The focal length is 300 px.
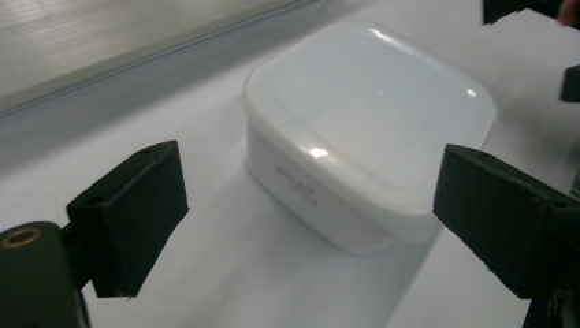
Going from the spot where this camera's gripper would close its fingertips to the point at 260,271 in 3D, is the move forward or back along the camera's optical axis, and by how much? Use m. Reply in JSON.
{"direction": "forward", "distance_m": 0.046}

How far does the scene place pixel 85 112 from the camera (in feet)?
0.652

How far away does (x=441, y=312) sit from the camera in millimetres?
160

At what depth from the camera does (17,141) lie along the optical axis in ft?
0.584

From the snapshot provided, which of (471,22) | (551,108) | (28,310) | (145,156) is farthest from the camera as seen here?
(471,22)

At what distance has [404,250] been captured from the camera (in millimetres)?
178

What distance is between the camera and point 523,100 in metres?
0.295

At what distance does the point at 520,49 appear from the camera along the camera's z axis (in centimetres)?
35.7

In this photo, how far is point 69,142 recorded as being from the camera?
0.601 feet

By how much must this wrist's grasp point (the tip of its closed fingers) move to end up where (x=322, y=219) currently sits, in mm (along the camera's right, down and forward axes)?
(8, 29, 56)

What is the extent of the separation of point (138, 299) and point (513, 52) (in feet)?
1.454

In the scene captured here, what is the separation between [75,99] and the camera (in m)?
0.204

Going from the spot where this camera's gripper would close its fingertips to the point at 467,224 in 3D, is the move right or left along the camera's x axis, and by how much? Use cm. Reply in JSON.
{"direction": "right", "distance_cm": 3.9}

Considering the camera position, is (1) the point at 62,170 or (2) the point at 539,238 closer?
(2) the point at 539,238

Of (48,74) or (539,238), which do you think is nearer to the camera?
(539,238)

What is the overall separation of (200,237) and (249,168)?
5.3 cm

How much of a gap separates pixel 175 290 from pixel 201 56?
0.188m

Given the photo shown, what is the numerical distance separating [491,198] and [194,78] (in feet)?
0.716

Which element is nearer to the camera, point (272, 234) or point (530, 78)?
point (272, 234)

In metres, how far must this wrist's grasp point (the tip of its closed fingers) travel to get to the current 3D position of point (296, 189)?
0.060

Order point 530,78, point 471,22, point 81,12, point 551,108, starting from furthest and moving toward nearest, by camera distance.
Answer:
1. point 471,22
2. point 530,78
3. point 551,108
4. point 81,12

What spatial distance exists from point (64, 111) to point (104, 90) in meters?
0.029

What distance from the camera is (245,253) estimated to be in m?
0.162

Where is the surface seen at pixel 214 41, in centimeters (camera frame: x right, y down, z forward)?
(-6.8, -11.0, 26.6)

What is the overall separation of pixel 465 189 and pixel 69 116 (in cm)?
22.8

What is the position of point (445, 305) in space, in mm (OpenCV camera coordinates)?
(86, 78, 163)

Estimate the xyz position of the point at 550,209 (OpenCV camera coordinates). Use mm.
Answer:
(54, 9, 61)
